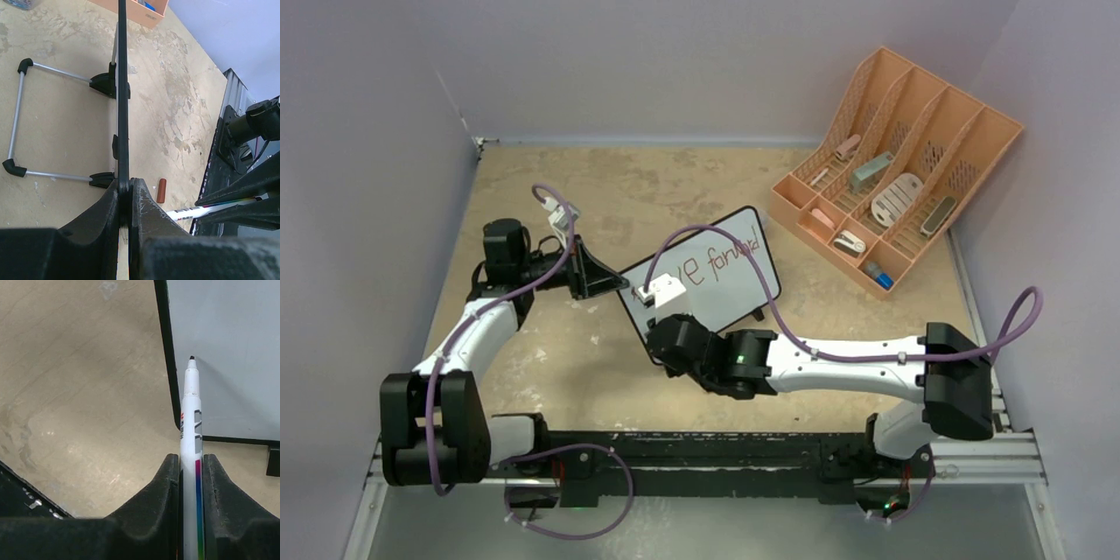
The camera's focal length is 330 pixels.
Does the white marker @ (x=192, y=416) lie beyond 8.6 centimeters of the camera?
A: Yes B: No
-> A: Yes
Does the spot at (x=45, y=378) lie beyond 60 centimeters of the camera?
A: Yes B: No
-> B: No
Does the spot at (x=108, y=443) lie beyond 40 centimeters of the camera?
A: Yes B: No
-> B: No
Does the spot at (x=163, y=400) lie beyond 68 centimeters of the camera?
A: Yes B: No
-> B: No
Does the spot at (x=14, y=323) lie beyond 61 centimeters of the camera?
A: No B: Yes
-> A: No
